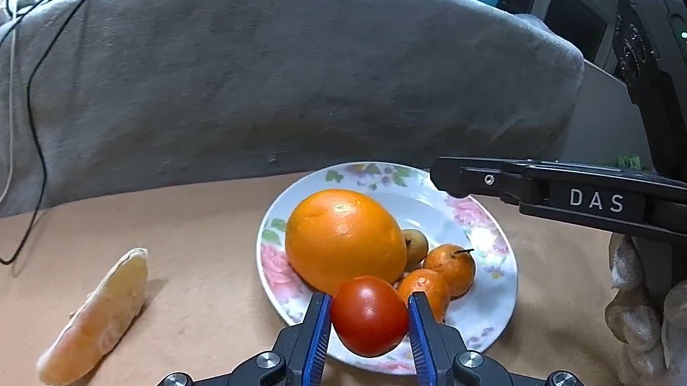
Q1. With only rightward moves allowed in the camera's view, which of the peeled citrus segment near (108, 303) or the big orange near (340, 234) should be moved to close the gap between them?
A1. the peeled citrus segment

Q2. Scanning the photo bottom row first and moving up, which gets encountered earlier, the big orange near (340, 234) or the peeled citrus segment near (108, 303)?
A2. the peeled citrus segment

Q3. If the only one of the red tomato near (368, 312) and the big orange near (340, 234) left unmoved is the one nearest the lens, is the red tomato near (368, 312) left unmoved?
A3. yes

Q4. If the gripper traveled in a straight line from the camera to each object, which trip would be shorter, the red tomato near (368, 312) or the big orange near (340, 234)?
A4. the red tomato

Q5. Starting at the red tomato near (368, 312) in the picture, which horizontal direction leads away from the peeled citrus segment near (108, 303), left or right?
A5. right

